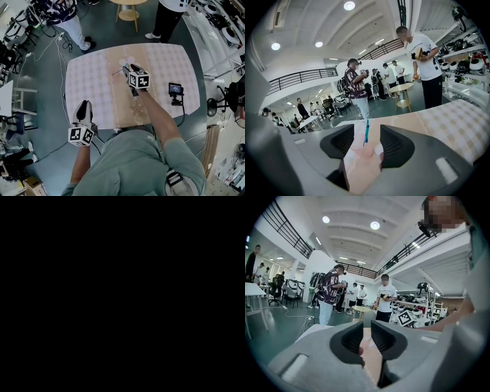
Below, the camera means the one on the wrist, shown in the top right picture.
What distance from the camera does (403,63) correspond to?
4.116 m

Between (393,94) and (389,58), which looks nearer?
(393,94)

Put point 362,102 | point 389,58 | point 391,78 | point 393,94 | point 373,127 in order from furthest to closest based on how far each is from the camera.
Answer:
point 389,58 → point 393,94 → point 391,78 → point 362,102 → point 373,127

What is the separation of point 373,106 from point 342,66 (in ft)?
12.400

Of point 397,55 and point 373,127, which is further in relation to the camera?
point 397,55

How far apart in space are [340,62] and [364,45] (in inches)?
132.62

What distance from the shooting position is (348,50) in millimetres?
5391

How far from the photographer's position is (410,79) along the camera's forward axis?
4377 mm

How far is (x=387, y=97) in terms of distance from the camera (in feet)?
10.315

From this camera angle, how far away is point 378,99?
330.0 cm

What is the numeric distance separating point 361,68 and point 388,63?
2.915 m

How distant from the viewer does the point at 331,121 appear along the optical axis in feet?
8.819

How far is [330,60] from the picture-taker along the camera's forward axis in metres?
4.726

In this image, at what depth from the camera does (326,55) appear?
3.983 m

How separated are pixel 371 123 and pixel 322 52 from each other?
264.81 inches

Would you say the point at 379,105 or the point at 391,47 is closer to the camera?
the point at 379,105

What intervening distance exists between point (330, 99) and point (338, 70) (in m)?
2.831

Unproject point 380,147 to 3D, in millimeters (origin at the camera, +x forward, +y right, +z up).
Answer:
(233, 62, -247)

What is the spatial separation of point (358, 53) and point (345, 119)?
7801 millimetres

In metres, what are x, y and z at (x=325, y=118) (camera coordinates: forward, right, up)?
(3.550, -3.098, -1.585)

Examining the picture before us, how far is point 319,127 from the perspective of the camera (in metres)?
1.260

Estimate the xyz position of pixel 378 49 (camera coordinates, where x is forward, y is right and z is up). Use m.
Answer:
(3.915, 0.839, 4.001)

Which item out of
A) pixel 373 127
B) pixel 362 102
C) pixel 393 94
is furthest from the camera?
pixel 393 94
